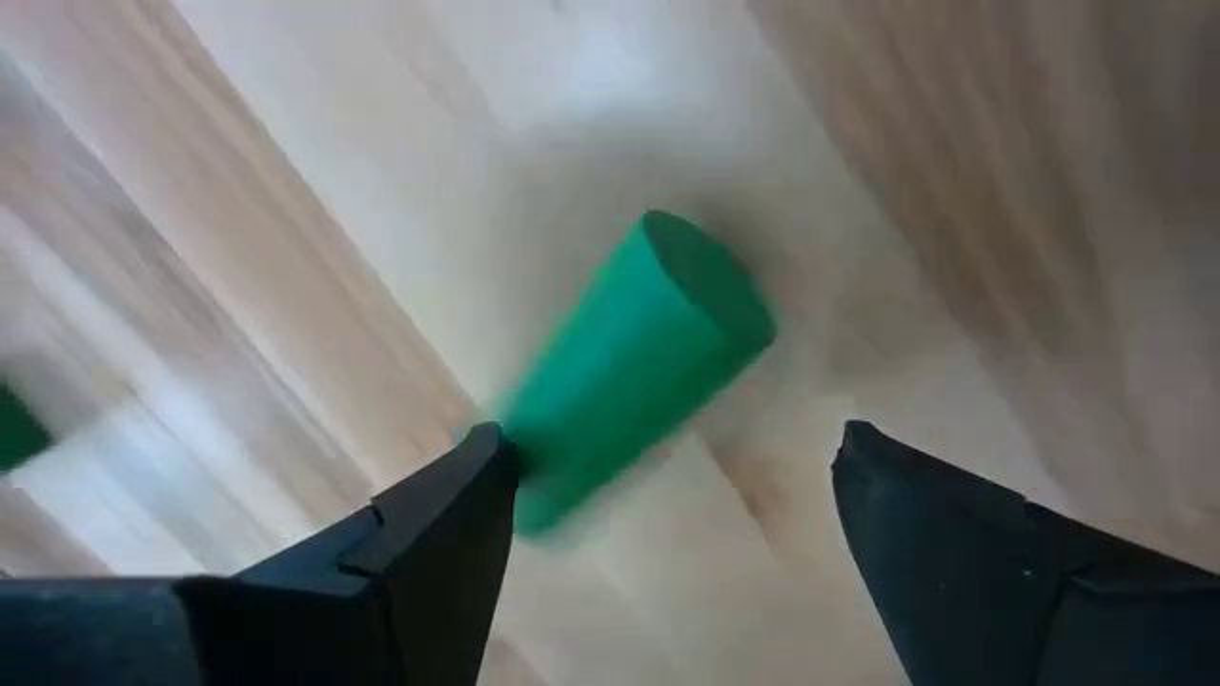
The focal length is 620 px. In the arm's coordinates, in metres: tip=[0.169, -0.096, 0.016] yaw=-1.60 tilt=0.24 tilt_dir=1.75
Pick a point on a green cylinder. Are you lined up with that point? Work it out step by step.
Green cylinder: at (639, 363)
Where the gripper would land: (689, 403)
Gap right in the picture ≈ -0.004 m
Gap up in the picture ≈ 0.023 m
Picture right, in the arm's axes = (cos(yaw), sin(yaw)) = (cos(-1.60), sin(-1.60)) = (-0.029, -1.000)
Picture up, in the arm's axes = (-sin(yaw), cos(yaw)) = (1.000, -0.029)
Move = gap right × picture right + gap up × picture up = -0.004 × (-0.029, -1.000) + 0.023 × (1.000, -0.029) = (0.023, 0.003) m
New position = tip + move = (0.169, -0.096) + (0.023, 0.003) = (0.192, -0.093) m
Distance to move = √(0.023² + 0.003²) = 0.023 m
Lined up (within 0.02 m)? 0.023 ≥ 0.02, so no
